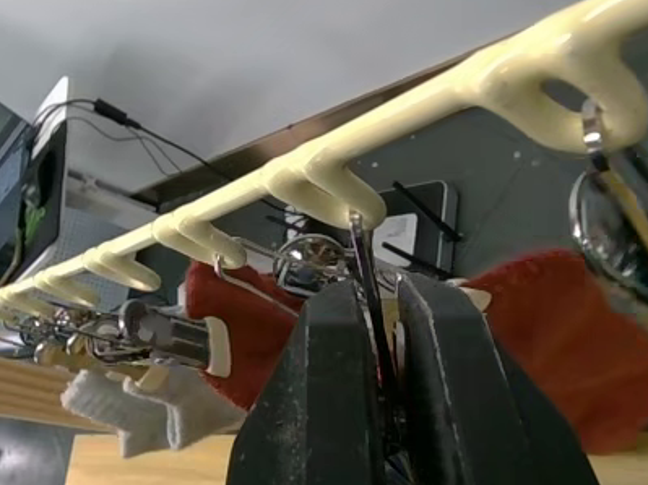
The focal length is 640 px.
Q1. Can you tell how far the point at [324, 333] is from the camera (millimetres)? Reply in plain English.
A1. The camera is separated from the point at [324, 333] by 77 millimetres.

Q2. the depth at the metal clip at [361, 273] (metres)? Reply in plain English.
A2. The distance between the lens and the metal clip at [361, 273] is 0.098 metres.

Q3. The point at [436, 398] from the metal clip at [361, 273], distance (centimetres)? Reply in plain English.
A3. The Euclidean distance from the point at [436, 398] to the metal clip at [361, 273] measures 3.1 centimetres.

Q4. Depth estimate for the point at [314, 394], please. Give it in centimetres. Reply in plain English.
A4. From the lens, the point at [314, 394] is about 6.8 centimetres away.

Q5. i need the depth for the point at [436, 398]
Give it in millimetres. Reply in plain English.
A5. From the viewpoint of this photo, the point at [436, 398] is 70 millimetres away.

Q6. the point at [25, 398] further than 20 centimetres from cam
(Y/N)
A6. Y

